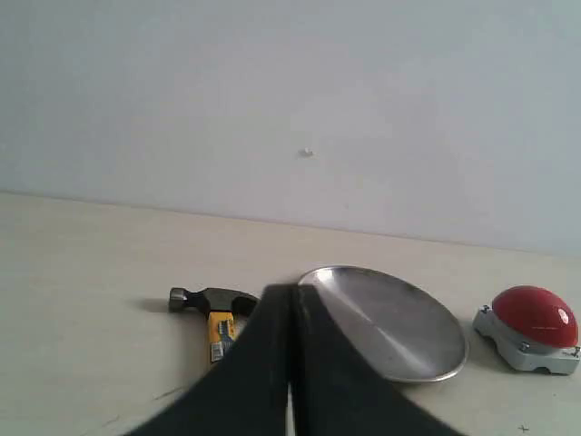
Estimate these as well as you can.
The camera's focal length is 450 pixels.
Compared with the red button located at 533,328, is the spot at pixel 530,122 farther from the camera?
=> Yes.
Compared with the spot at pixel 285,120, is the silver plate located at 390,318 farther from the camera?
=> No.
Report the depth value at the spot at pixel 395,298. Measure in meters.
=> Approximately 0.58 meters.
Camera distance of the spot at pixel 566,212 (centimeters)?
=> Approximately 80 centimeters.
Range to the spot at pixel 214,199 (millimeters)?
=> Approximately 699 millimeters.
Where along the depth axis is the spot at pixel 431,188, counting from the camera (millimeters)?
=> Approximately 742 millimeters.
